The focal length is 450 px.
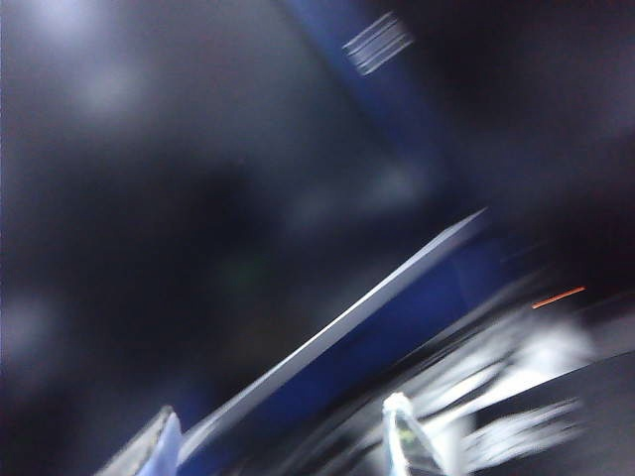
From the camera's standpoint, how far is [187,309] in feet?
1.30

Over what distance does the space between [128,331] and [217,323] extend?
77 mm

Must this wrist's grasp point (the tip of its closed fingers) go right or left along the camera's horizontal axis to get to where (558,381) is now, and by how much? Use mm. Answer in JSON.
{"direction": "right", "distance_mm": 206}

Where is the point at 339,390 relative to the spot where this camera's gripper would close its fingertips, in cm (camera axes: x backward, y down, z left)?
(-42.0, 13.8, -2.8)

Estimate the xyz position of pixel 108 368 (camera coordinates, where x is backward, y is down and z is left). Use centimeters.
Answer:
(-39.5, 11.5, 18.7)

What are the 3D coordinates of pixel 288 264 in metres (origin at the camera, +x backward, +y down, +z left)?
(-0.401, 0.025, 0.031)

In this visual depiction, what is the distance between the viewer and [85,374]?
394 millimetres

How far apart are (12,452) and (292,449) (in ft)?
0.83

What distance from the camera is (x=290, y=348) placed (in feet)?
1.32

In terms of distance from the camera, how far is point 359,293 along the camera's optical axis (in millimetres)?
412

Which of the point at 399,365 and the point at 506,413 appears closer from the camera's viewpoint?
the point at 506,413

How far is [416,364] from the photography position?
51.1cm

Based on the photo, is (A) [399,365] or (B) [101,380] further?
(A) [399,365]

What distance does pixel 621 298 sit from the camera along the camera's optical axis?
409mm

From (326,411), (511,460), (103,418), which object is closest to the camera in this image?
(511,460)

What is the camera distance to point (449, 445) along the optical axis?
397 millimetres

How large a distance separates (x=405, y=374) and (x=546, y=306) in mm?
165

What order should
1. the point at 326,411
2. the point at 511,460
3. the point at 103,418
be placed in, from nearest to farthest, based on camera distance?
the point at 511,460 → the point at 103,418 → the point at 326,411

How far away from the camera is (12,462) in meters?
0.40

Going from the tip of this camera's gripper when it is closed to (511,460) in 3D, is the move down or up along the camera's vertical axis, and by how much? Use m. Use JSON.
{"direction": "down", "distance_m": 0.135}

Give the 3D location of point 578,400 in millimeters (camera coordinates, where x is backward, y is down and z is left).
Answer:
(-354, 128, -200)

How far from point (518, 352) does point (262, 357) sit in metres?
0.24

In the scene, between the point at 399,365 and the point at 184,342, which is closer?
the point at 184,342

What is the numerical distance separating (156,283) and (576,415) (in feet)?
1.16

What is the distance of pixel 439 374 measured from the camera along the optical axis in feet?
1.58

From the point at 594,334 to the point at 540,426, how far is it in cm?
10.1

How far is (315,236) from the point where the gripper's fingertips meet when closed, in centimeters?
31.0
